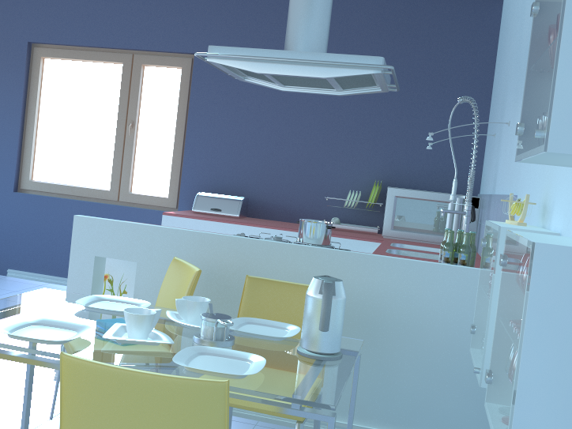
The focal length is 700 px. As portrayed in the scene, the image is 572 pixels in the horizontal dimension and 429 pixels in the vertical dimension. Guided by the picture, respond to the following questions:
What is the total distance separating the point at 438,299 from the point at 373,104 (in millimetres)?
2495

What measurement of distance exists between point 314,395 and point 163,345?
1.63ft

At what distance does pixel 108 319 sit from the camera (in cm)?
216

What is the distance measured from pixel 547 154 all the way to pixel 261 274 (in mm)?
1875

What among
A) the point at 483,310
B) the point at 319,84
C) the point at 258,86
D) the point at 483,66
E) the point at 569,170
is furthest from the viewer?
the point at 258,86

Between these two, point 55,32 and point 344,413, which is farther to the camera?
point 55,32

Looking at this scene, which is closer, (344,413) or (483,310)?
(483,310)

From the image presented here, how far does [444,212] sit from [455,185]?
0.27 m

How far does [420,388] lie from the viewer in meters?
3.00

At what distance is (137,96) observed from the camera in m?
5.59

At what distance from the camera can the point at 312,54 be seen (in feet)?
10.1

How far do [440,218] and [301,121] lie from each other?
1290 millimetres

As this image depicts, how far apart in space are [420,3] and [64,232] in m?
3.32

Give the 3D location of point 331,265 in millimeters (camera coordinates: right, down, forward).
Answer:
(196, 219, 3060)

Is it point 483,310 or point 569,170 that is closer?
point 569,170

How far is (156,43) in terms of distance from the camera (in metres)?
5.50

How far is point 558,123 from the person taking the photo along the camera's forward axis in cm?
133

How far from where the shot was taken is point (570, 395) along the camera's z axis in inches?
52.7

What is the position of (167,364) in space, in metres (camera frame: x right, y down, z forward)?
(-0.30, 0.38, 1.76)

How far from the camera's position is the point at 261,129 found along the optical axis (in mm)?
5352

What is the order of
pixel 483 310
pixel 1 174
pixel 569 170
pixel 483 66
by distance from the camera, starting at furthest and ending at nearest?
1. pixel 1 174
2. pixel 483 66
3. pixel 483 310
4. pixel 569 170

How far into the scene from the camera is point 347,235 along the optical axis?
473 centimetres

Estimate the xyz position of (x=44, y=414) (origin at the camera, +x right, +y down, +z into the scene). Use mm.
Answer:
(-1005, 833, 2889)
